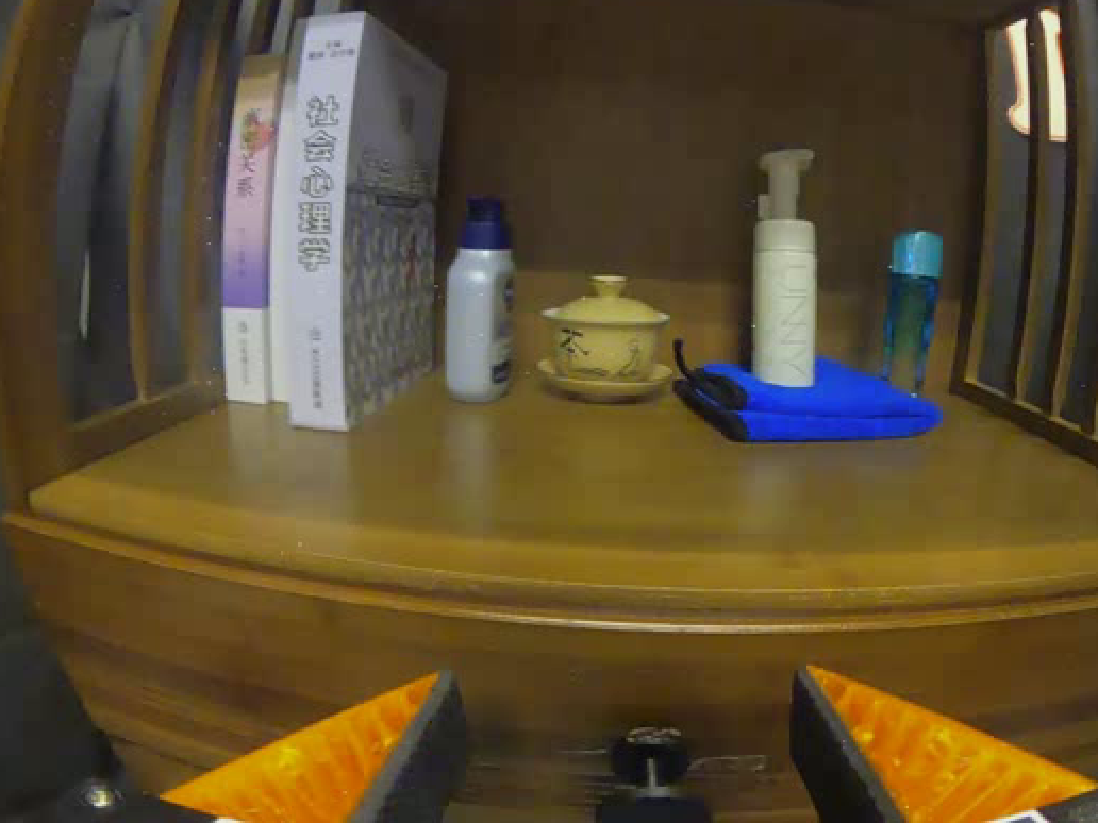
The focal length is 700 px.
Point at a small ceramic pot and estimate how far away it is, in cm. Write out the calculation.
Position in the image: (607, 328)
Edge pixels: (552, 327), (662, 327)
Size in the image = 662 - 552 = 110 px
Physical size: about 6.8 cm
Depth = focal length * physical size / size in the image = 700 * 6.8 / 110 = 43.3 cm
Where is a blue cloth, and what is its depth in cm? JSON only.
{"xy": [833, 409], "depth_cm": 39.0}
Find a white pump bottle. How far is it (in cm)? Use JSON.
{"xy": [786, 243], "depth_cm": 44.6}
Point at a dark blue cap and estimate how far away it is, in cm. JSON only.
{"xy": [484, 232], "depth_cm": 40.2}
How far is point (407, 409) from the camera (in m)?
0.398
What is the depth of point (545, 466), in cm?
31.8
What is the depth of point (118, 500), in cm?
22.8
